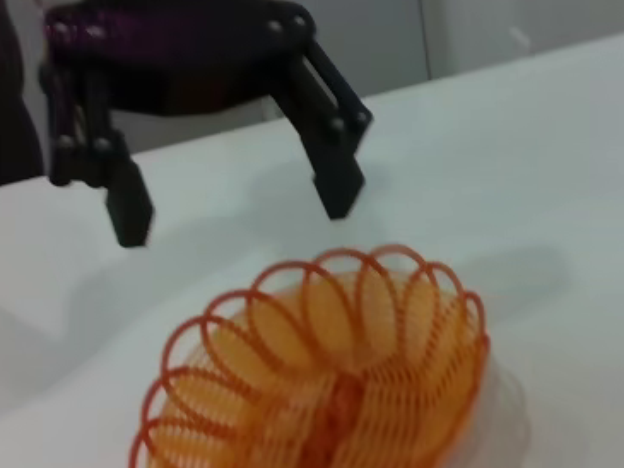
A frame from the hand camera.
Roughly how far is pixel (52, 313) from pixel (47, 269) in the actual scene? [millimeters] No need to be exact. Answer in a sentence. In the real scene, pixel (52, 313) and pixel (47, 269) are separated by 41 millimeters, point to point.
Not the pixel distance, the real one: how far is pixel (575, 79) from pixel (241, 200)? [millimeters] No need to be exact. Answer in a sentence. Measured in 3D, the distance from pixel (575, 79) to pixel (241, 200) is 225 millimeters.
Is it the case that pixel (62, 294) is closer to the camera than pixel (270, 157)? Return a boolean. True
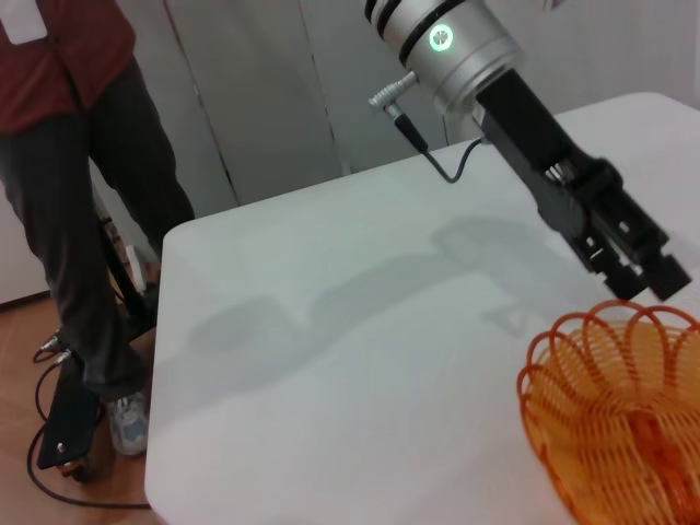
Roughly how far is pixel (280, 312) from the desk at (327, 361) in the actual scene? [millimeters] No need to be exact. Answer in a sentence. In the real scene, pixel (280, 312) and the desk at (327, 361) are separated by 72 millimeters, point to point.
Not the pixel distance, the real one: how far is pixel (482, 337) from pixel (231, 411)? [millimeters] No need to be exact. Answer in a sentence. Measured in 3D, the distance from pixel (482, 337) to pixel (231, 411) is 167 millimeters.
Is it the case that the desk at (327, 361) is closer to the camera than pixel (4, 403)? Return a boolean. True
